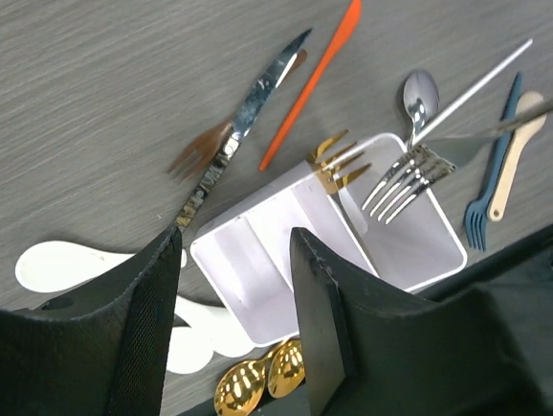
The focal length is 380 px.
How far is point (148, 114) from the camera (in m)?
0.33
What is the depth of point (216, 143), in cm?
33.4
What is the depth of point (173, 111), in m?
0.34
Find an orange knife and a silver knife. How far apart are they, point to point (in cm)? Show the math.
Orange knife: at (349, 22), depth: about 34.5 cm
Silver knife: at (277, 70), depth: about 33.0 cm
Gap across the image: about 8.4 cm
Depth gap = 34.5 - 33.0 = 1.5 cm
Distance = sqrt(gap across the image^2 + depth gap^2) = sqrt(8.4^2 + 1.5^2) = 8.5 cm
